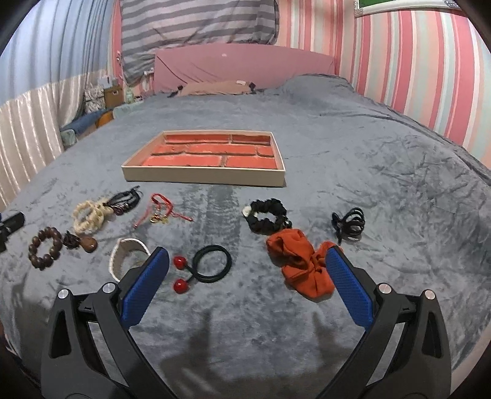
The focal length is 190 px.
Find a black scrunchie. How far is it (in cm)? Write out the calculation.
Position in the image: (273, 207)
Edge pixels: (247, 222), (286, 209)
Span in the image = √((286 − 247)² + (222 − 209)²) = 41 px
Real span ≈ 5.8 cm
Distance = focal length × real span ÷ span in the image = 190 × 5.8 ÷ 41 = 26.9 cm
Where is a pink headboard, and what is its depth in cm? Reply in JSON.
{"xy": [266, 65], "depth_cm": 164.2}
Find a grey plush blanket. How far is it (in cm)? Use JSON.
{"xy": [242, 335], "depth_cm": 14.7}
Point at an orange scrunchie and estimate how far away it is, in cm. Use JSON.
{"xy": [306, 273], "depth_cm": 17.7}
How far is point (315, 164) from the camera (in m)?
0.44
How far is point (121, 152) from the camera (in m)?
0.48
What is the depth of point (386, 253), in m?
0.23
